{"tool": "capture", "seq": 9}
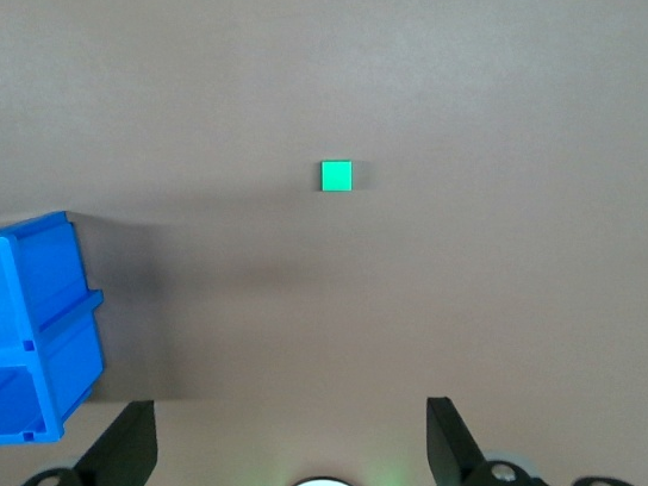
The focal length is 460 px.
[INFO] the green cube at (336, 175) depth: 0.553 m
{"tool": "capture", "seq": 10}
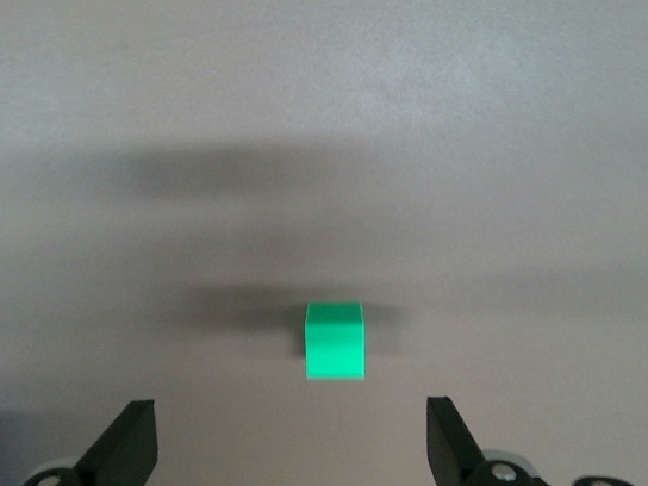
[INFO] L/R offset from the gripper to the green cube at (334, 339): right by 0.019 m
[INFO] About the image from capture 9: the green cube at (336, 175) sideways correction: right by 0.032 m
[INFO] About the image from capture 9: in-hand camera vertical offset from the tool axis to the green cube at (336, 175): up by 0.090 m
